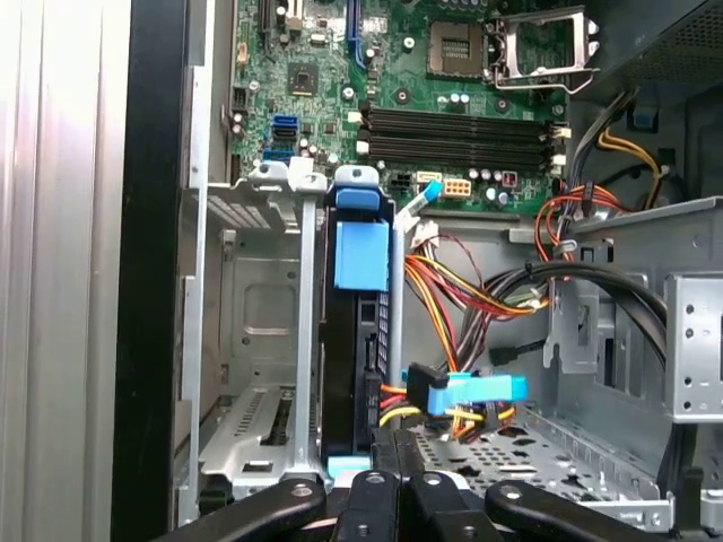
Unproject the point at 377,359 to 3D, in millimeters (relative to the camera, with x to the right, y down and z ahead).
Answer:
(7, 33, 180)

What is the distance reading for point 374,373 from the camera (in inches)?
6.93

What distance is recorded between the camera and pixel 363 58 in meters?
0.317

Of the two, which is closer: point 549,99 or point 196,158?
point 196,158

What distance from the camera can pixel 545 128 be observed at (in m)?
0.320

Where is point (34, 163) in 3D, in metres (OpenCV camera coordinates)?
(-0.231, -0.080, 0.312)

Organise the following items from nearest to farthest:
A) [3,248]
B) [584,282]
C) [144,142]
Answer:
[144,142]
[584,282]
[3,248]

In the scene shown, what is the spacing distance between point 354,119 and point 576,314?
0.194 meters

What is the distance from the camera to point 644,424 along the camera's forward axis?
0.243 m

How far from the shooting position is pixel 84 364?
0.314 meters

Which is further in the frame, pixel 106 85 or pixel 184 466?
pixel 106 85

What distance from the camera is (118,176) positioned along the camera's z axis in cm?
31.8

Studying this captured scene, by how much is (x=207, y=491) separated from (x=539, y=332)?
268mm

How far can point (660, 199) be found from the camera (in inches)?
13.48

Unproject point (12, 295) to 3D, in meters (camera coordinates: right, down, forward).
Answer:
(-0.245, 0.013, 0.310)

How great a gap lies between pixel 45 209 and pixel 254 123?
0.161 m

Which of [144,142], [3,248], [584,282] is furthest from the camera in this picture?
[3,248]

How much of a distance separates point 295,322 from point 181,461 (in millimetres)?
170

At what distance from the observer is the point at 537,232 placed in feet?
1.036

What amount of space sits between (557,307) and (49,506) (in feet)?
1.229

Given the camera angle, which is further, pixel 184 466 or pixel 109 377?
pixel 109 377

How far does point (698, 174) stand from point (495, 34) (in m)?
0.189

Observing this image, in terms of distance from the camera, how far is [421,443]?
26.8cm
